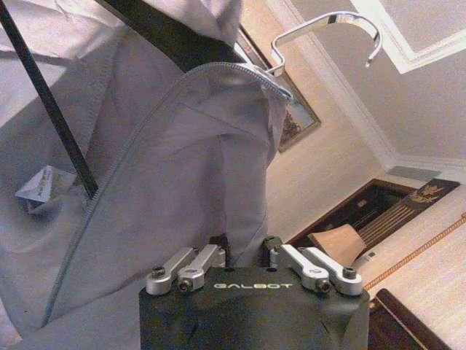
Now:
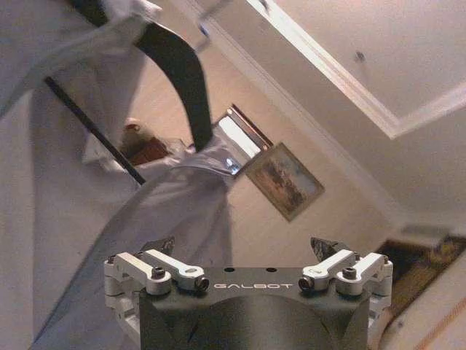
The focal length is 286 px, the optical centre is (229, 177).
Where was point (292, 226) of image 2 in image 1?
[284, 157]
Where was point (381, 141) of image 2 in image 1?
[389, 76]
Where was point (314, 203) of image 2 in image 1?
[308, 136]
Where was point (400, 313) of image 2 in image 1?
[375, 245]
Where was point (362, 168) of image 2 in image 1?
[362, 105]
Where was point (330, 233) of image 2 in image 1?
[320, 166]
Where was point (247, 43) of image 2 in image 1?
out of view
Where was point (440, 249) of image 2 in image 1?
[424, 190]
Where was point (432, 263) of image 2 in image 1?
[413, 203]
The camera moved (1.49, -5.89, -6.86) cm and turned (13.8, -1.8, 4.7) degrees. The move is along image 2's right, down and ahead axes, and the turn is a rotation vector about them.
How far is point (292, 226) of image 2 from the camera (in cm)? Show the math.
Match in image 1: (284, 157)
Lens distortion: small
With the camera's turn undone = (284, 157) rotated by (-13.8, 1.8, -4.7) degrees = (295, 221)
Parallax in y = 221 - 226 = -5 px, too small to triangulate
Estimated depth ≈ 357.2 cm
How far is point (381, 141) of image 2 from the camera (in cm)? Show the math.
Match in image 1: (389, 76)
Lens distortion: small
With the camera's turn undone = (389, 76) rotated by (-13.8, 1.8, -4.7) degrees = (385, 135)
Parallax in y = 135 - 141 = -6 px, too small to triangulate
Estimated depth ≈ 285.4 cm
